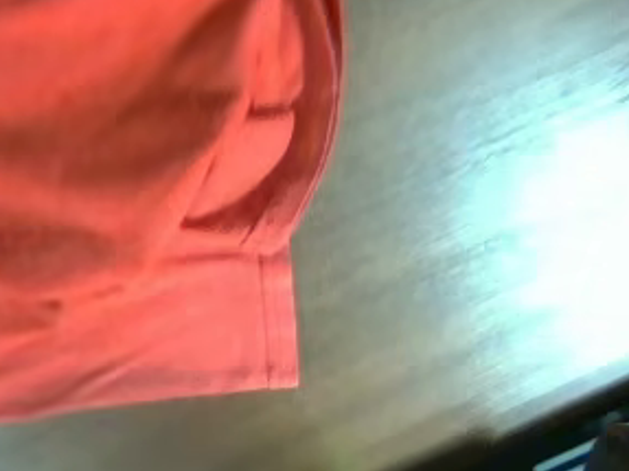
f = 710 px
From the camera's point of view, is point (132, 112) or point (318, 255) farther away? Checking point (318, 255) against point (132, 112), the farther from the camera turns out to be point (318, 255).
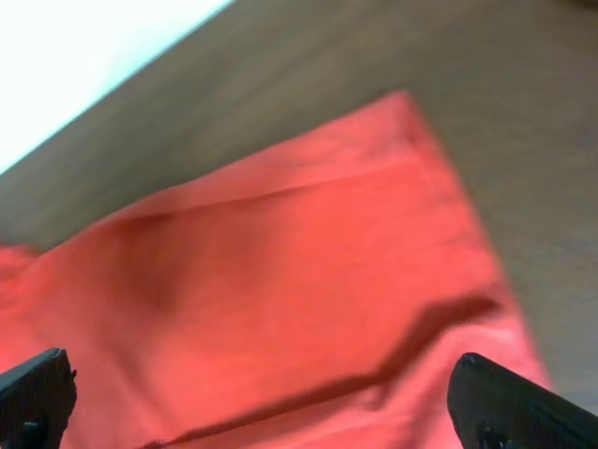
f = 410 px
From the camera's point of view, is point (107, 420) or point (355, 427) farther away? Checking point (355, 427) against point (107, 420), the farther from the camera turns out to be point (107, 420).
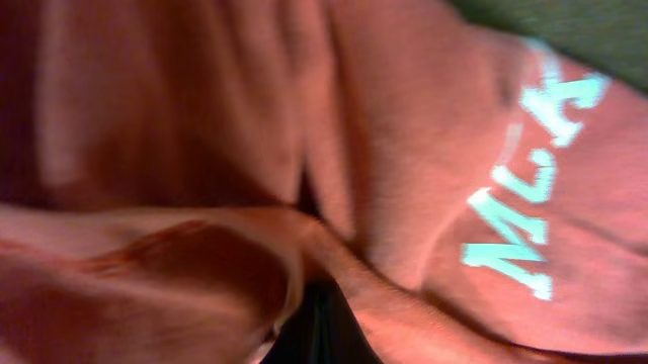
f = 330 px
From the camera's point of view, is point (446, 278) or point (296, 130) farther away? Checking point (296, 130) against point (446, 278), the farther from the camera turns out to be point (446, 278).
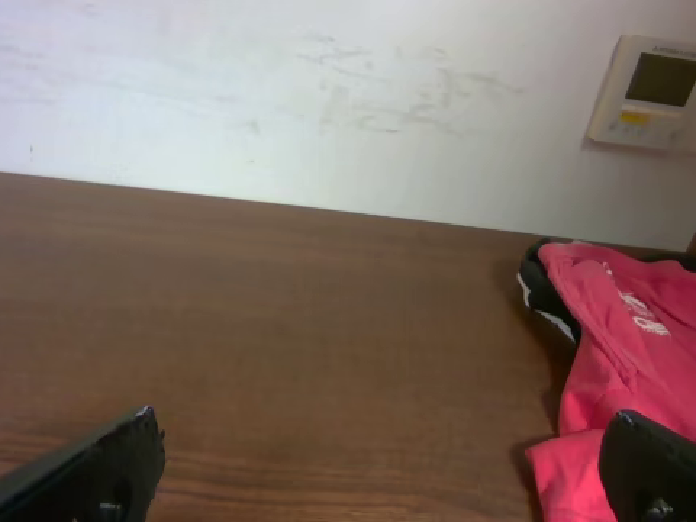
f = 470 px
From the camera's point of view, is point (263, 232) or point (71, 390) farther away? Checking point (71, 390) against point (263, 232), the farther from the camera turns out to be point (263, 232).
